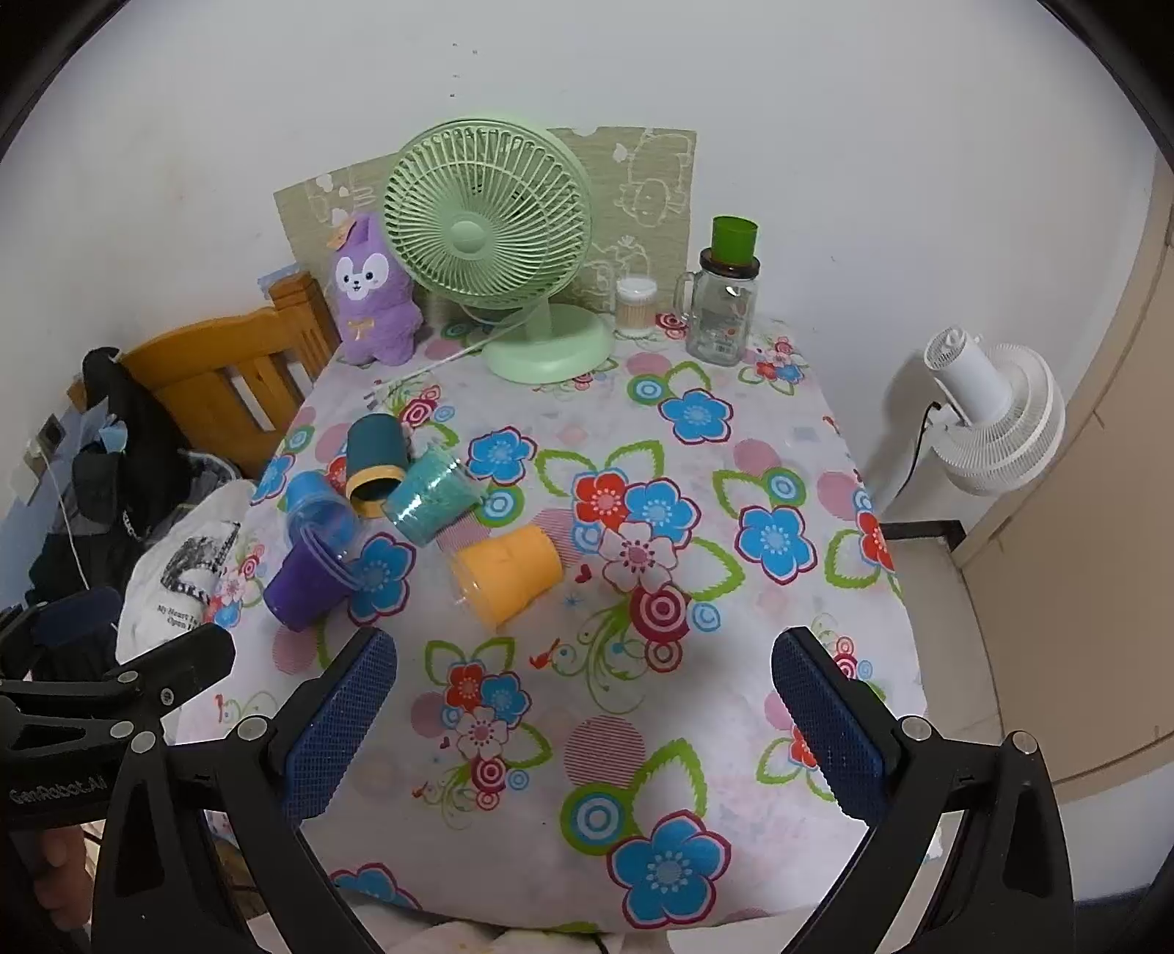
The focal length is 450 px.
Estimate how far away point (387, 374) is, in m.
0.58
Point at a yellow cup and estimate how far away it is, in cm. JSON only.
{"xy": [499, 574], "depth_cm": 32.0}
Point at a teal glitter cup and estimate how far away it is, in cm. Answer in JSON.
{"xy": [438, 488], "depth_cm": 37.5}
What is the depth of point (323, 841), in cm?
23.9
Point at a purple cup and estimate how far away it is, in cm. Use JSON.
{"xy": [312, 581], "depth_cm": 32.6}
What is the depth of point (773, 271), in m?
0.57
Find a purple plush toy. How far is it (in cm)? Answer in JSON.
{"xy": [376, 316], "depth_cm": 53.1}
